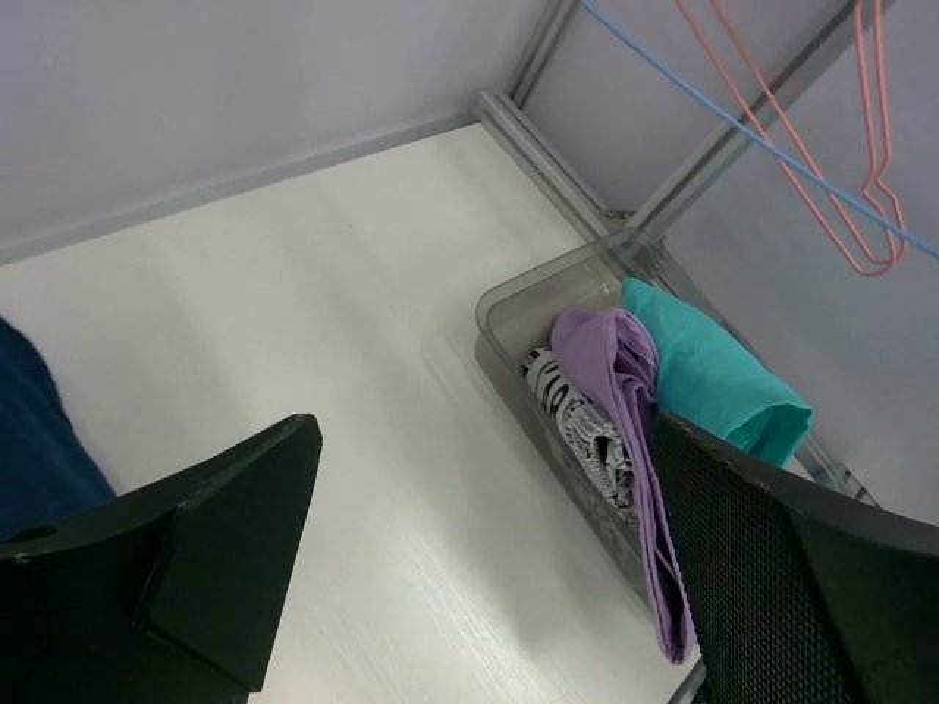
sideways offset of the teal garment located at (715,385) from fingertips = 18.4 centimeters to the right
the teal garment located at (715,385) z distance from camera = 44.8 centimeters
